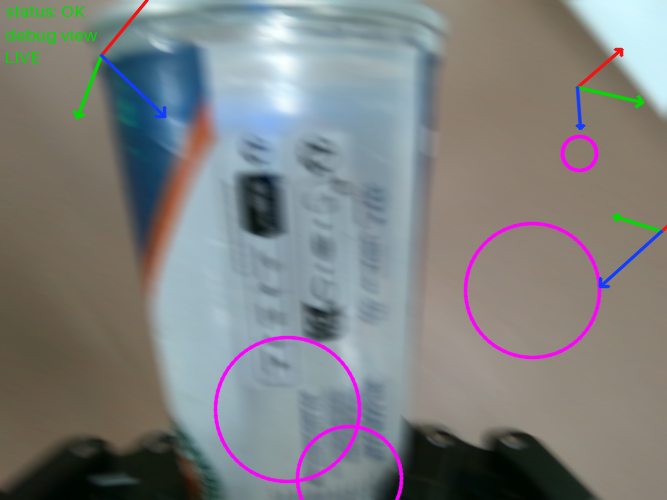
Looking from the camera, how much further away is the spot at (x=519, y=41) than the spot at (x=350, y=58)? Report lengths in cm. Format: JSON {"result_cm": 25.4}
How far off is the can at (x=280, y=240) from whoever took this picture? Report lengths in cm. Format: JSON {"result_cm": 7.7}
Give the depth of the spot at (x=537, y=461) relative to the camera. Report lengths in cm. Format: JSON {"result_cm": 9.4}
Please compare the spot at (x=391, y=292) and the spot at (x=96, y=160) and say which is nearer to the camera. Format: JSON {"result": "spot at (x=391, y=292)"}
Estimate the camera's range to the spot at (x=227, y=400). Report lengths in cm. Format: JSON {"result_cm": 8.6}
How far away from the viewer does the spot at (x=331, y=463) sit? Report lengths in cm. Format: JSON {"result_cm": 8.8}
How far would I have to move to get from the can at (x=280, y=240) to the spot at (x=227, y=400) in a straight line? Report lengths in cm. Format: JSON {"result_cm": 3.8}
